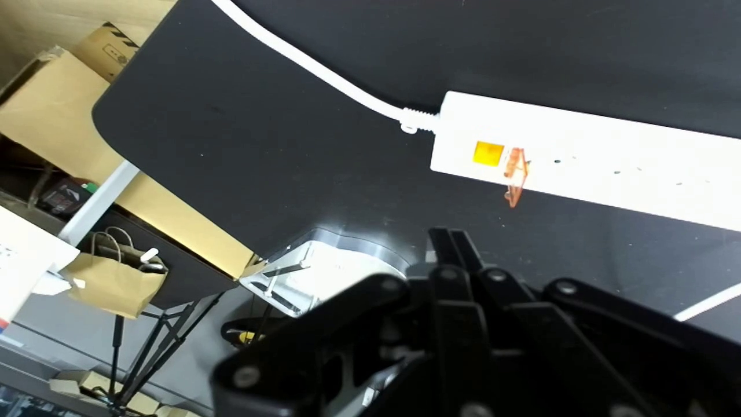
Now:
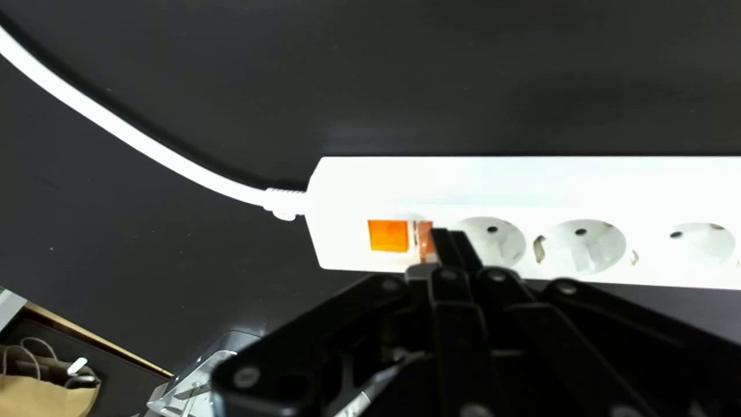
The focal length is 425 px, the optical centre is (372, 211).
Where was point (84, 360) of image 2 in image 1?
[156, 251]
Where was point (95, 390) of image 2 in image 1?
[163, 276]
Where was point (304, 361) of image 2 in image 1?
on the gripper
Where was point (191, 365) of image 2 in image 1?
[280, 252]
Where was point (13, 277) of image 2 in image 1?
[165, 172]
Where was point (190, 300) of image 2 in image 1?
[293, 202]
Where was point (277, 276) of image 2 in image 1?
[362, 190]
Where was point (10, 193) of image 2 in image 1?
[186, 113]
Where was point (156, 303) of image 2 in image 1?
[267, 202]
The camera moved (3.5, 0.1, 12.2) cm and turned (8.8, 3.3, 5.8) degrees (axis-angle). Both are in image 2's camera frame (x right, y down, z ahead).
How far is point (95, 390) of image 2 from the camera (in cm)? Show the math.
Same point in image 1: (163, 276)
Lens distortion: small
Corrected for the turn = (163, 276) rotated by (-8.8, -3.3, -5.8) degrees = (134, 372)
Disparity in x = 134 - 95 = 39 px
Pixels from centre = 134 - 372 = -238 px
Depth = (focal length × move right - pixels from centre × move ahead) / disparity = (425 × 3.5 - (-238) × 12.2) / 39 = (1487.5 - (-2903.6)) / 39 = 4391.1 / 39 = 112.6 cm
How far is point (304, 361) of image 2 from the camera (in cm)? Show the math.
Same point in image 1: it moves with the camera, so can't triangulate
Depth by eye ≈ 9.1 cm
